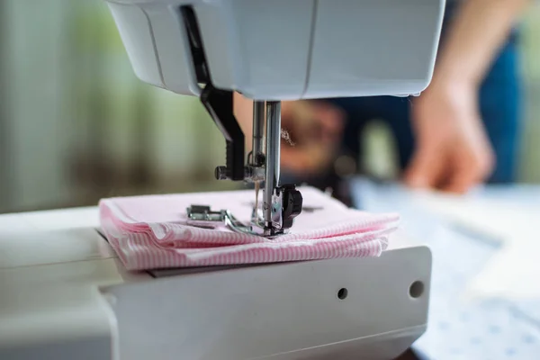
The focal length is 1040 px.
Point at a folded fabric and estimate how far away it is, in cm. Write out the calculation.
Pixel: (215, 247)
Edges: (102, 228), (393, 230)
Size in pixels = sqrt((393 - 102)^2 + (230 - 228)^2) = 291 px
True size ≈ 11.5 cm
Depth = focal length * true size / size in pixels = 1040 * 11.5 / 291 = 41.1 cm
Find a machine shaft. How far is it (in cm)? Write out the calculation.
Pixel: (272, 162)
Edges: (269, 228), (274, 102)
Size in pixels = sqrt((274 - 269)^2 + (228 - 102)^2) = 126 px
True size ≈ 5.0 cm
Depth = focal length * true size / size in pixels = 1040 * 5.0 / 126 = 41.3 cm
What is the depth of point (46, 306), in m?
0.356
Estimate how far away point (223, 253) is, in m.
0.388
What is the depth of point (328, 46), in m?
0.379
